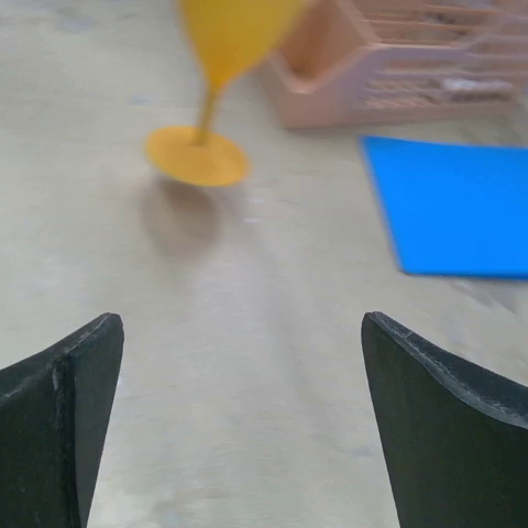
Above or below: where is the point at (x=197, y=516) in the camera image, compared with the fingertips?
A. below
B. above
A
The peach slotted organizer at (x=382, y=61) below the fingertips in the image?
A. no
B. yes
A
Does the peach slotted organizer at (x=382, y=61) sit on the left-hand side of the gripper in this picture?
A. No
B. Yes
A
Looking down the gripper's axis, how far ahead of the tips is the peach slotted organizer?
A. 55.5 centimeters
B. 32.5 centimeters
B
